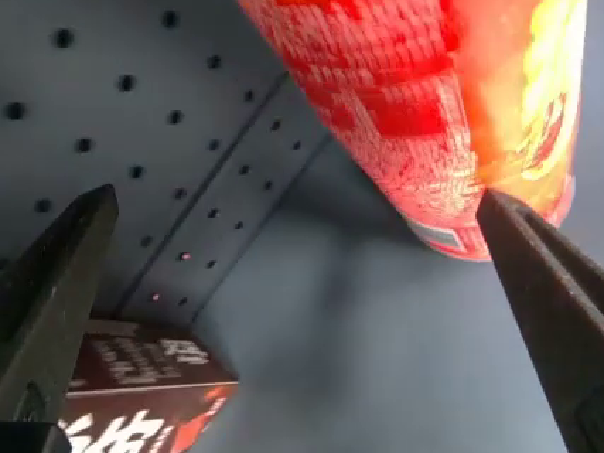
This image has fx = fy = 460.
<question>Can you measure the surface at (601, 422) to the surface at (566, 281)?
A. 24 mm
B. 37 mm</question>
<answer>A</answer>
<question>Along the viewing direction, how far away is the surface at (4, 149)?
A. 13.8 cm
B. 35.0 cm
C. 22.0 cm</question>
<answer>A</answer>
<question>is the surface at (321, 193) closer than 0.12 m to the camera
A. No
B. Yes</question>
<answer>A</answer>
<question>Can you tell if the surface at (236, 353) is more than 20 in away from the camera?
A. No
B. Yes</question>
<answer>A</answer>
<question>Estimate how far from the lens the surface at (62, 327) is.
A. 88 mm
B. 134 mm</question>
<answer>A</answer>
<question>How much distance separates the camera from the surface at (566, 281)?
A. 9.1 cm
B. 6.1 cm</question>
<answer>A</answer>
